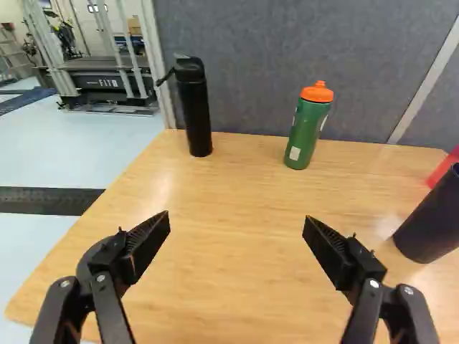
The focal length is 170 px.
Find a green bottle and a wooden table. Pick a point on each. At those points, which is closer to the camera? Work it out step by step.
Green bottle: at (309, 132), depth ~ 39.3 cm
Wooden table: at (230, 272), depth ~ 27.3 cm
Comparison: 27.3 < 39.3
Closer: wooden table
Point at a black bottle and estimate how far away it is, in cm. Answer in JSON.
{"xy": [193, 107], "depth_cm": 41.2}
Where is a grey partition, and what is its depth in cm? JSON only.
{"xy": [244, 58], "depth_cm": 50.0}
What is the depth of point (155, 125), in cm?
213.1
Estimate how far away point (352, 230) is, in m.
0.335
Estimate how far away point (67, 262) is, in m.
0.272
